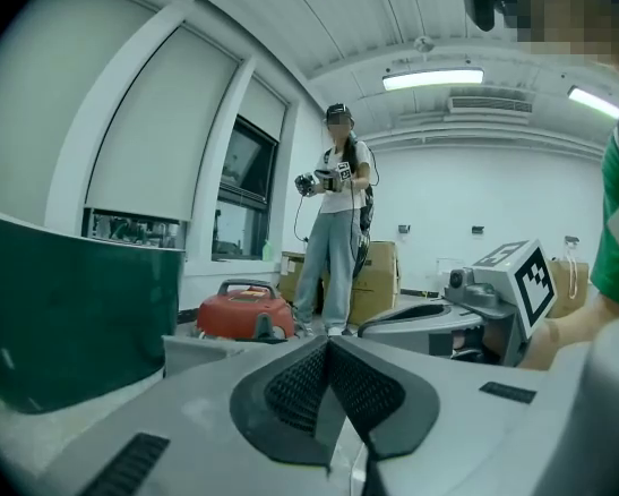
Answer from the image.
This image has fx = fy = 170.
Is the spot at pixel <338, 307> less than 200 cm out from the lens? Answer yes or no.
Yes.
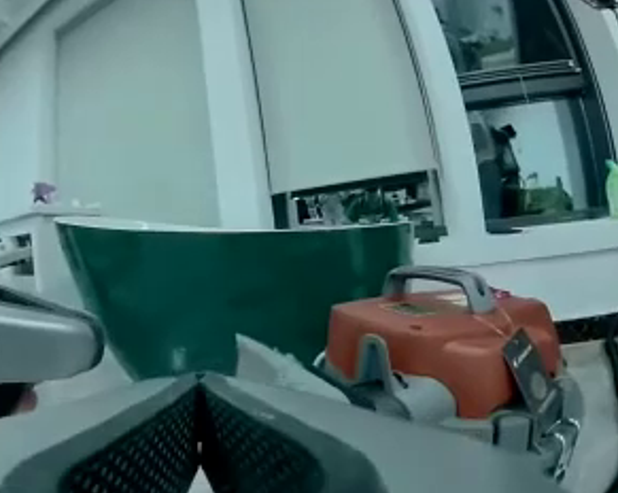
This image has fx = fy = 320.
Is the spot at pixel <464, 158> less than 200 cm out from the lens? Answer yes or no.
Yes.
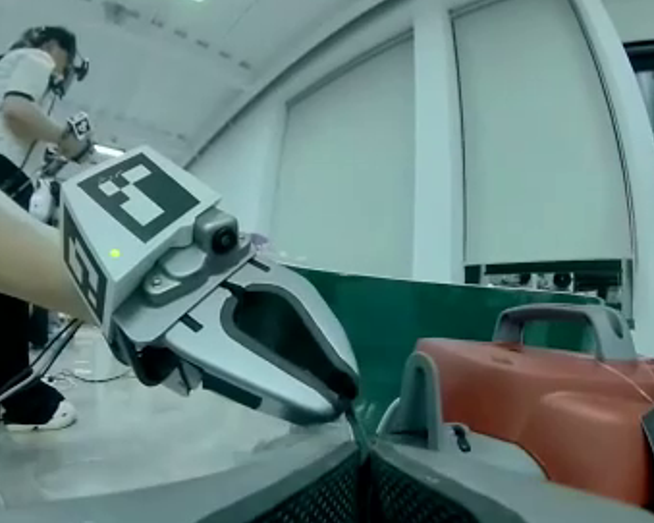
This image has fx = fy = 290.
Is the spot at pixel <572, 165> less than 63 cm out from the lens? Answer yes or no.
No.
